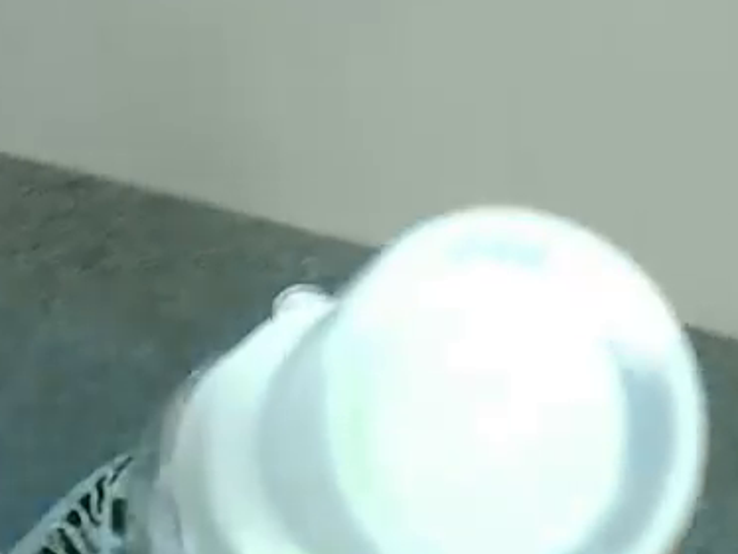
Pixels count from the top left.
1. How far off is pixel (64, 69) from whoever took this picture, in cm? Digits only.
48.1
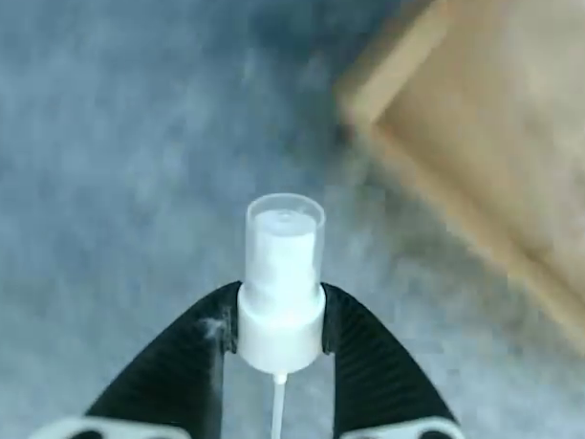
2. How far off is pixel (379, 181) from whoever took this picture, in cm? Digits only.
12.9
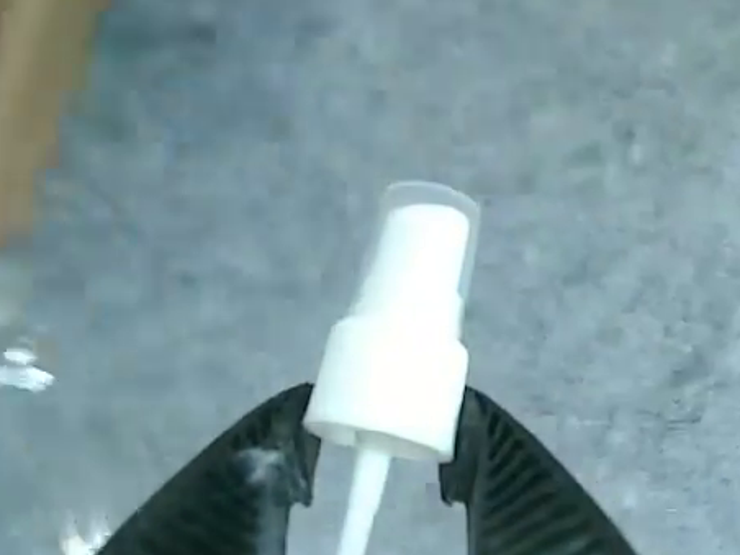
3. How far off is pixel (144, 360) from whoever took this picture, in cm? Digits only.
21.0
